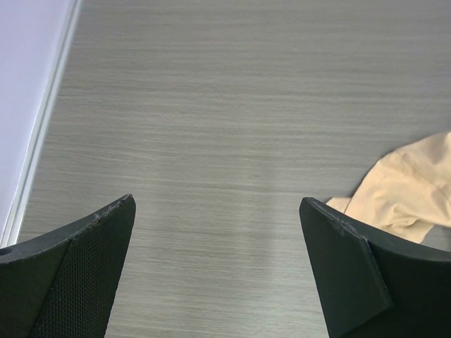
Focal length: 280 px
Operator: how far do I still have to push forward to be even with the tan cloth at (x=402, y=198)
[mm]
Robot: approx. 124 millimetres
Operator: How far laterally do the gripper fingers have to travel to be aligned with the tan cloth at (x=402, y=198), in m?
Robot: right by 0.243 metres
